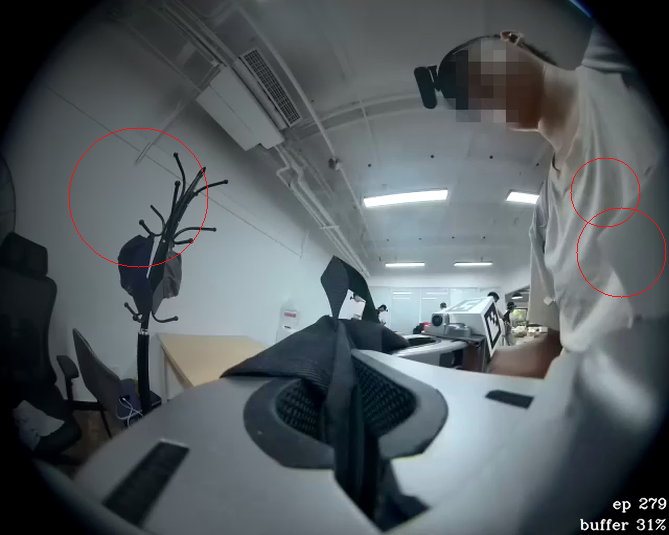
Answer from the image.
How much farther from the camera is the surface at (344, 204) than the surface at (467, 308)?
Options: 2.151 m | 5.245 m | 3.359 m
3.359 m

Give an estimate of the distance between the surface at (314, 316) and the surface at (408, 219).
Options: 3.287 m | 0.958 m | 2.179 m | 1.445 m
3.287 m

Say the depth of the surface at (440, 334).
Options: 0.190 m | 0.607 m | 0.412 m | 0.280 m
0.190 m

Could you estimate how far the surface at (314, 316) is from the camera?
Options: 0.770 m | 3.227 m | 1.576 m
3.227 m

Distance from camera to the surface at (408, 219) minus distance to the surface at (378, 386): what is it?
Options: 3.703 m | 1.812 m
3.703 m

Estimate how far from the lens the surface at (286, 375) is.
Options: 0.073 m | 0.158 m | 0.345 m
0.073 m

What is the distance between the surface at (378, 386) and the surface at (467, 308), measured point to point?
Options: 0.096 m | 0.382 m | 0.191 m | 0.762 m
0.191 m

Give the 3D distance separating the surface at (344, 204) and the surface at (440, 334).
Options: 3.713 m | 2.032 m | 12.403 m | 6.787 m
3.713 m

